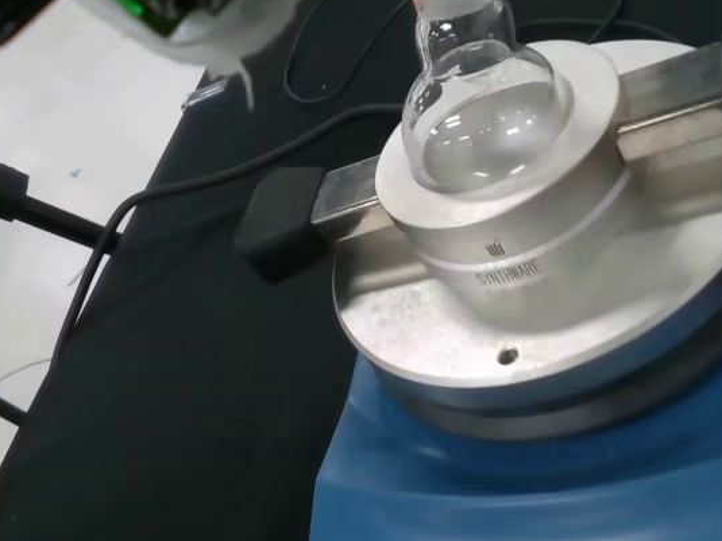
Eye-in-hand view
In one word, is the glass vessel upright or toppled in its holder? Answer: Upright
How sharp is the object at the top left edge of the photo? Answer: Blurry and out of focus
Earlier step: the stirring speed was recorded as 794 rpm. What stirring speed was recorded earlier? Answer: The recorded stirring speed was 794 rpm.
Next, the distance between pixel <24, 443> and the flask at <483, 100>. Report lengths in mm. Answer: 383
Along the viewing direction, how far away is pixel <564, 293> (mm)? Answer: 229
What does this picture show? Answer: A clear glass flask sits in a round silver metal holder on top of a blue device, on a black surface with cables running across it.
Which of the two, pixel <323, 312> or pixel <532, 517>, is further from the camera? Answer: pixel <323, 312>
